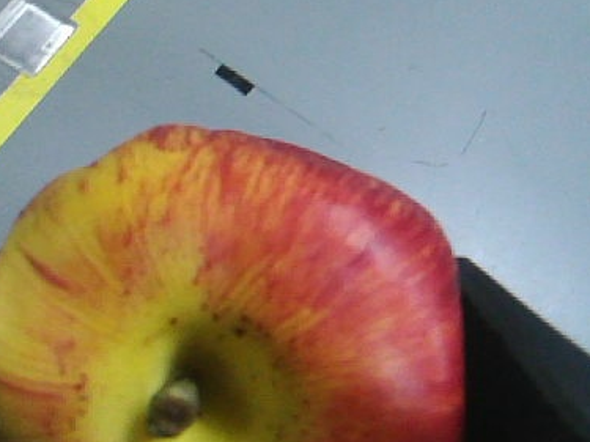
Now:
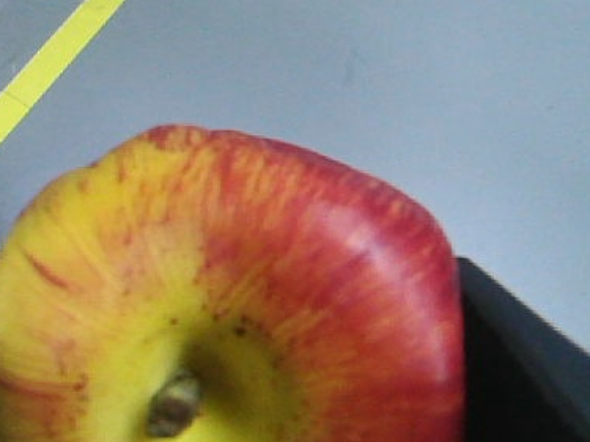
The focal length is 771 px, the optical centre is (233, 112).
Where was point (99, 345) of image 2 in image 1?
moved
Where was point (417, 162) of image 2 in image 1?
[499, 41]
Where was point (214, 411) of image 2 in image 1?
moved
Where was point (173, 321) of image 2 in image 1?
moved
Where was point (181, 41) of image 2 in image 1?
out of view
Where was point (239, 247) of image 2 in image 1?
moved
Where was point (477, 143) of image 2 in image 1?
[554, 25]
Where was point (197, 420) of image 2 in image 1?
moved
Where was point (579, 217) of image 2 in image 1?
out of view
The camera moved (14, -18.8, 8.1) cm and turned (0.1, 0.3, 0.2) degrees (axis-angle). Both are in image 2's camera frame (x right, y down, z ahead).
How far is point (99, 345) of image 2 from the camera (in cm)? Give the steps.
Same point in image 1: it moved, so can't triangulate
Depth by eye ≈ 9.4 cm
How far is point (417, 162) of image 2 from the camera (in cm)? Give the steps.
Same point in image 1: (499, 41)
Lens distortion: small
With the camera's turn undone = (499, 41) rotated by (-0.1, -0.3, -0.2) degrees = (494, 42)
Shift in y = 42 - 162 = -120 px
Pixels from centre = 42 - 112 = -70 px
Depth = (focal length · move down - pixels from centre · move ahead) / shift = (771 · (-18.8) - (-70) · 8.1) / (-120) = (-14494.8 - (-567)) / (-120) = -13927.8 / (-120) = 116.1 cm
